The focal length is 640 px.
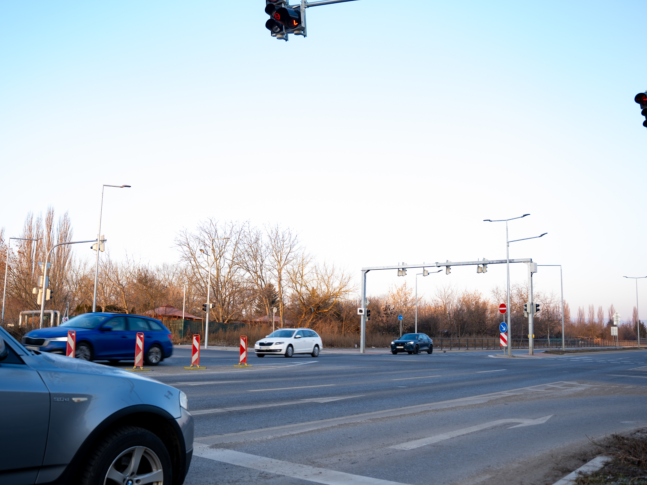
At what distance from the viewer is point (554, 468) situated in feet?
23.2

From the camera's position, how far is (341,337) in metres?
58.1

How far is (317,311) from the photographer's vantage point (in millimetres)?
61050

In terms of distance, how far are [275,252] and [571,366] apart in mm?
34046

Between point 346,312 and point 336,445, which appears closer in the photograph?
point 336,445

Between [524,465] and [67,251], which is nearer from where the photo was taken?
[524,465]

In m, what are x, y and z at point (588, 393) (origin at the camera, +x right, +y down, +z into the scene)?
(6.57, 3.74, 16.48)

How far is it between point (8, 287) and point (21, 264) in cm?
267

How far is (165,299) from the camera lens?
6840cm

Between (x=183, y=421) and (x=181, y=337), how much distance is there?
162 ft

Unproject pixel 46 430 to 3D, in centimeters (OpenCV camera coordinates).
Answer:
(-161, 109, 364)

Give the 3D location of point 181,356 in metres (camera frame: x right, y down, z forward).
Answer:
(-6.37, 5.12, 28.52)

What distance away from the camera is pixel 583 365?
31.4 meters

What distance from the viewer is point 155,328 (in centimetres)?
2042

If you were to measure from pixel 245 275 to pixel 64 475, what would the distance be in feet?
187

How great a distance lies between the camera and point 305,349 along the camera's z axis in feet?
116

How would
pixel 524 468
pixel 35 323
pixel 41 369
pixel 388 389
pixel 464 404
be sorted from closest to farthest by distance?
pixel 41 369, pixel 524 468, pixel 464 404, pixel 388 389, pixel 35 323

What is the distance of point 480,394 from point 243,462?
9.71m

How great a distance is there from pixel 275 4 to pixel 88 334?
12.2m

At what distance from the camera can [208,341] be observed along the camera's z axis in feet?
174

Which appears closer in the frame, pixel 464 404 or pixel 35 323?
pixel 464 404

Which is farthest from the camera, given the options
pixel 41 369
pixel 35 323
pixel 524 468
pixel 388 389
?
pixel 35 323

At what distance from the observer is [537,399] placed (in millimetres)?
14474
